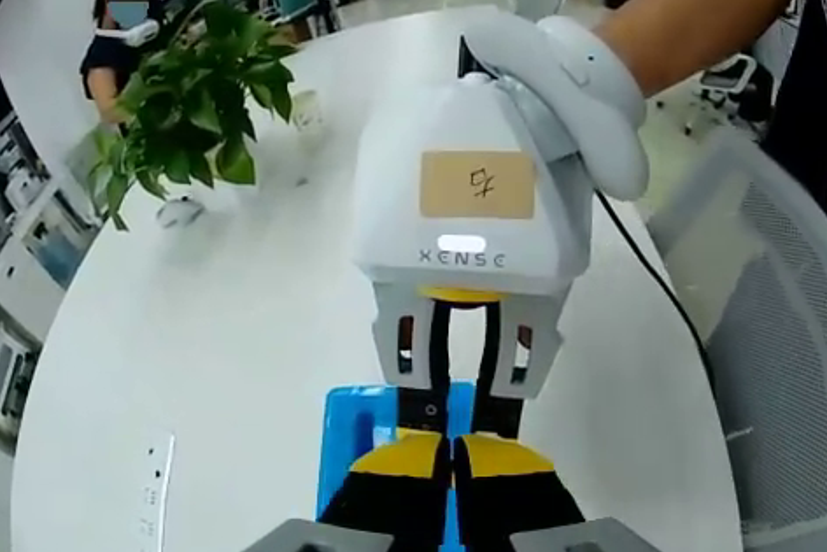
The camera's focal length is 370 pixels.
Question: Figure out the length of the tan label @ (x=463, y=183). Roughly is fine.
Answer: roughly 25mm

